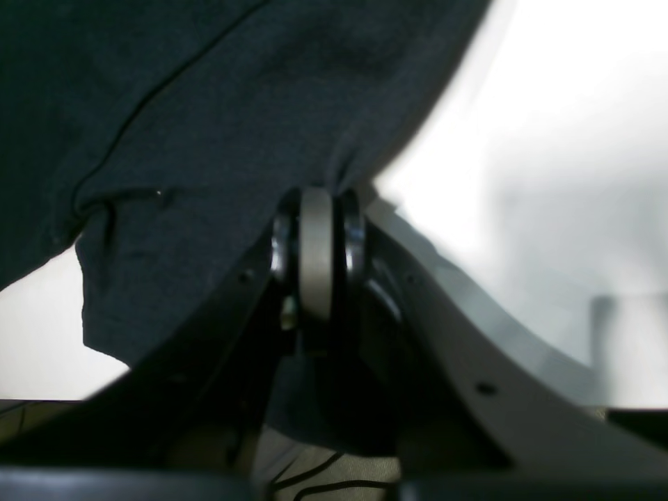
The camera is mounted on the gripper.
Please report the distance between the lens and the point at x=83, y=371. Answer in m.
=> around 0.227 meters
Is the point at x=104, y=293 more than 0.13 meters from where the picture was taken?
=> yes
Of the point at x=21, y=298 and the point at x=291, y=70, which one is farther from the camera?
=> the point at x=21, y=298
Depth reading at the point at x=444, y=419, in m?
=> around 0.059 meters
Guess how far the point at x=306, y=90 is from the lens. Answer in m.
=> around 0.127 meters
What's the depth of the point at x=7, y=268 in this frame, in m?
=> around 0.241 meters
